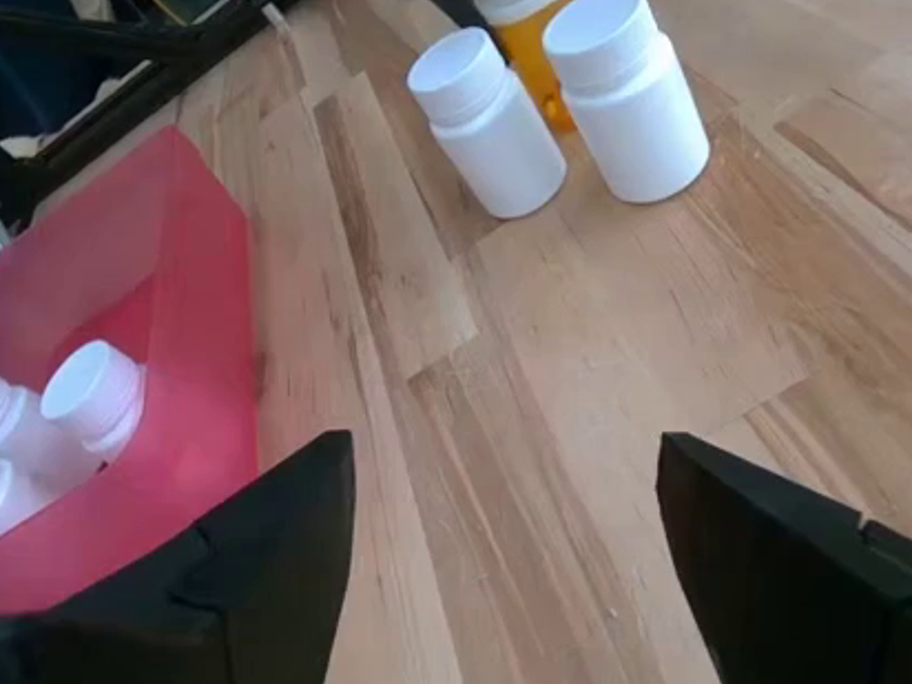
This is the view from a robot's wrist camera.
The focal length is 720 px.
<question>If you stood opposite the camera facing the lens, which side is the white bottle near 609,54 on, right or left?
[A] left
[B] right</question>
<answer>A</answer>
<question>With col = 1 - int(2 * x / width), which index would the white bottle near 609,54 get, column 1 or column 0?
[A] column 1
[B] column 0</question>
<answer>B</answer>
